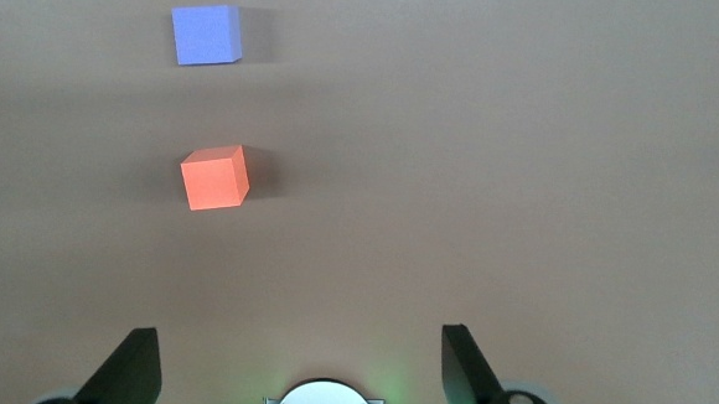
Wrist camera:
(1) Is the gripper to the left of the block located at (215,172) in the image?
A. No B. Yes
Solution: A
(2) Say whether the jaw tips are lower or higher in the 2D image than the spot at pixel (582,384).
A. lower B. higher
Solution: B
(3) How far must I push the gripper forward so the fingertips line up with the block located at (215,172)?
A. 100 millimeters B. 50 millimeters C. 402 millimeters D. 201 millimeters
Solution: C
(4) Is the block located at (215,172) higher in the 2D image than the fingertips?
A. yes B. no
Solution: A
